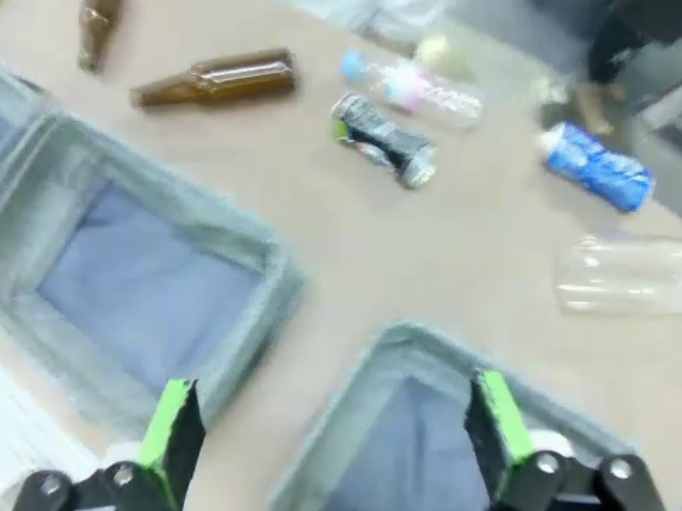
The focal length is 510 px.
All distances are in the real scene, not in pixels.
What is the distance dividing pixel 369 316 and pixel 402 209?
0.121m

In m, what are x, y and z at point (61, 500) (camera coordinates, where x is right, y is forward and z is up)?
(-0.056, 0.082, -0.050)

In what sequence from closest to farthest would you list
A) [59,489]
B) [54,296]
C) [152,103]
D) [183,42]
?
[59,489] → [54,296] → [152,103] → [183,42]

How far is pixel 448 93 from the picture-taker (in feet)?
1.745

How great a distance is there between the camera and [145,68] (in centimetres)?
59.6

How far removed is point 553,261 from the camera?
51.4cm

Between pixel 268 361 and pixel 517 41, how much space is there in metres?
1.742

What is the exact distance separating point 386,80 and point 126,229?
0.331m

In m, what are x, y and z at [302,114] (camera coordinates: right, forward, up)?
(-0.045, 0.572, 0.164)

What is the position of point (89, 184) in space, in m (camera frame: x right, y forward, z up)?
(-0.286, 0.521, 0.080)

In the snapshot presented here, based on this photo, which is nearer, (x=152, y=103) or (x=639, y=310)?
(x=639, y=310)

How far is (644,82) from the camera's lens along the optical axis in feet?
5.609

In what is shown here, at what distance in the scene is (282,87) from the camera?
56.2cm

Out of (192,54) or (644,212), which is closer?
(644,212)

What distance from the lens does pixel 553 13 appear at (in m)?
1.824

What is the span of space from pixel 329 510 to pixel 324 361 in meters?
0.143

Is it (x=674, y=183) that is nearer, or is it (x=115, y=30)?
(x=115, y=30)

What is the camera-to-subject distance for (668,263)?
512 millimetres

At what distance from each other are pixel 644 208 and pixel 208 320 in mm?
517

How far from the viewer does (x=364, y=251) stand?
20.30 inches

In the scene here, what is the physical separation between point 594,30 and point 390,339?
1.983m

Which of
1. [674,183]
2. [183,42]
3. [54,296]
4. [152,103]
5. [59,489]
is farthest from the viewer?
[674,183]

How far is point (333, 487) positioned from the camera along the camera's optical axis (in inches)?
16.93
